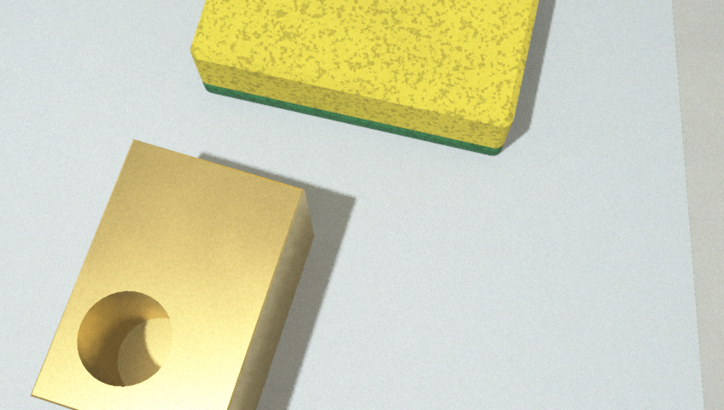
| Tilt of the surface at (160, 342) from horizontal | 0° |
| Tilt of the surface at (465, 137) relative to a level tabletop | 87° |
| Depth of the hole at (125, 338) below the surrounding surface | 0.04 metres |
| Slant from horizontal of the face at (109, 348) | 90° |
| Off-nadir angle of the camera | 16° |
